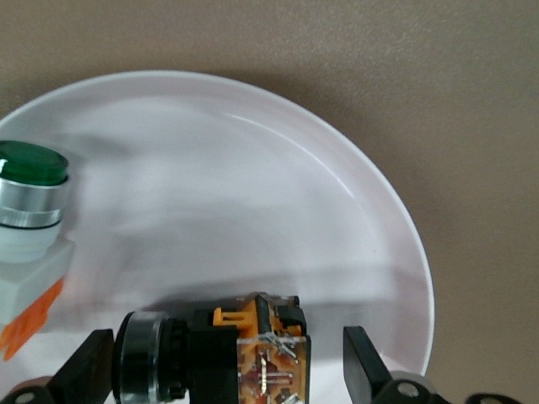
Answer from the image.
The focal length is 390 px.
Laterally, the orange switch at (217,372) lies away from the gripper tips by 0.2 centimetres to the left.
The white-and-green component at (7,252) is located 9.0 centimetres from the end effector's fingertips.
From where the picture was taken, the orange switch at (217,372) is about 13.1 centimetres away.
